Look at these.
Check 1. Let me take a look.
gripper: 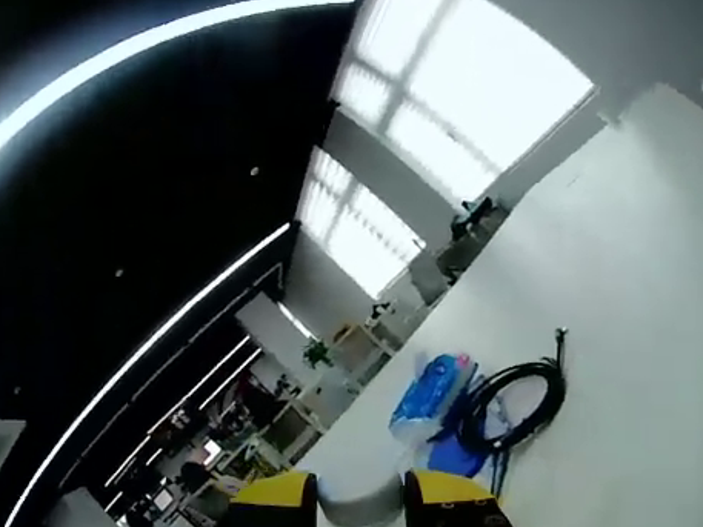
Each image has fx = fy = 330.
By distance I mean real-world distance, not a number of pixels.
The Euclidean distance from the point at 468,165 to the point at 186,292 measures 13.4 ft.
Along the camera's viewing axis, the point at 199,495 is 6.3 ft out.
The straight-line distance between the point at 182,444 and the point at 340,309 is 11.7 ft.
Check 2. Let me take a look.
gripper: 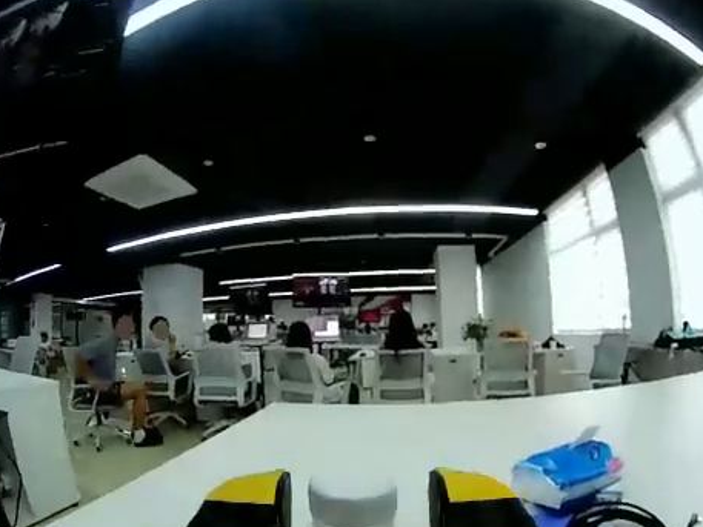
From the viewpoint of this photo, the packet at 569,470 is 0.8 ft away.
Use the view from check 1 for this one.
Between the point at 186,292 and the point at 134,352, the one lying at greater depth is the point at 186,292.
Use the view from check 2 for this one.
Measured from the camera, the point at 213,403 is 10.0 ft away.
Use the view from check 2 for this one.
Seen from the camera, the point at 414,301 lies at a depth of 18.9 ft.
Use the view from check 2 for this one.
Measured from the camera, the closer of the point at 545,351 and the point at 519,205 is the point at 545,351.
